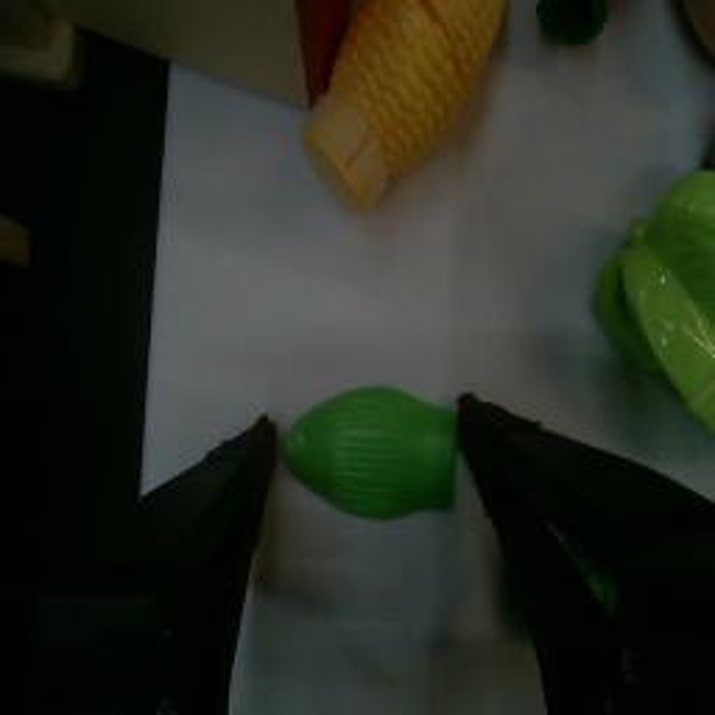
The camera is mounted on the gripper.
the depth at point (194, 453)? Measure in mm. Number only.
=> 154
